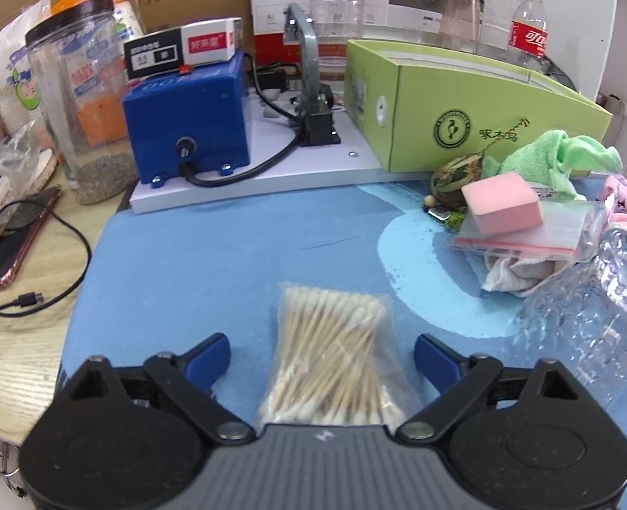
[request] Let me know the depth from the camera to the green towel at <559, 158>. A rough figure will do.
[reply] Along the camera's viewing axis, the green towel at <559, 158> is 7 inches out.
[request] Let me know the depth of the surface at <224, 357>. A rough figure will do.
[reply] Along the camera's viewing axis, the surface at <224, 357> is 5 inches out.
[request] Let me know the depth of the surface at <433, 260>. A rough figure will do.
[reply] Along the camera's viewing axis, the surface at <433, 260> is 8 inches out.
